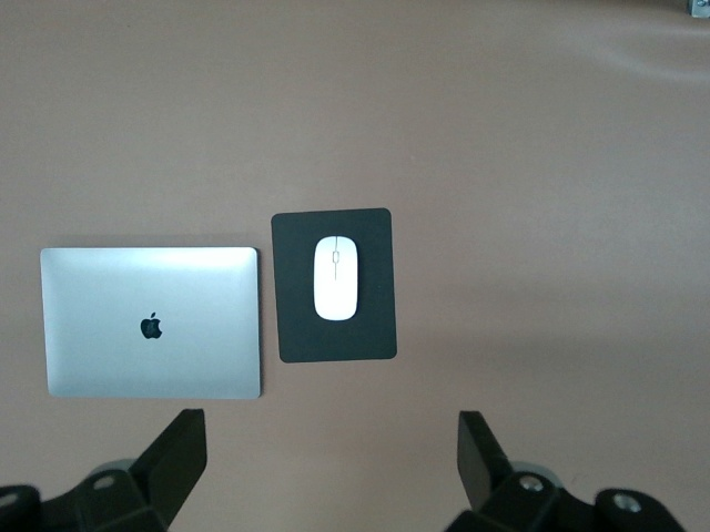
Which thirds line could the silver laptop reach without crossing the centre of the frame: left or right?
Left.
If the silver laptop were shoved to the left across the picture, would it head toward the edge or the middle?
The edge.
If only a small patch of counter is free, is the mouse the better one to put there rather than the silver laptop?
Yes.
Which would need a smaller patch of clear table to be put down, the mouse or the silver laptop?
The mouse.
